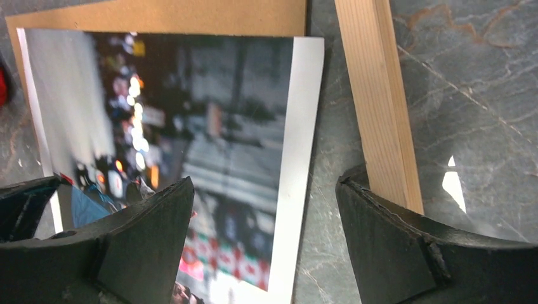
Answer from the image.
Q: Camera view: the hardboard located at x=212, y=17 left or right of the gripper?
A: left
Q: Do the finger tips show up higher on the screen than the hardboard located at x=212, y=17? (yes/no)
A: no
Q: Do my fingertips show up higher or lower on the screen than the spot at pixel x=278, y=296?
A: higher
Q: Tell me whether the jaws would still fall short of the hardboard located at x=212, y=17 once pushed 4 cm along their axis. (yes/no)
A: yes
